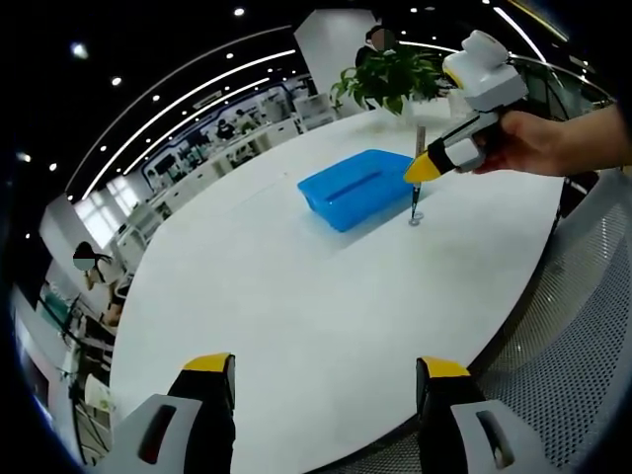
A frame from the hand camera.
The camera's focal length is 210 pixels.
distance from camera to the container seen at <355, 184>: 368 mm
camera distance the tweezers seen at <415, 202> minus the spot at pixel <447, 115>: -405 mm
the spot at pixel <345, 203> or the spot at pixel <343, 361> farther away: the spot at pixel <345, 203>
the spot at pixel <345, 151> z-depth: 546 mm
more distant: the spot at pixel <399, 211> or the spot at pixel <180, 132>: the spot at pixel <180, 132>
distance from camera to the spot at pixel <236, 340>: 218 mm
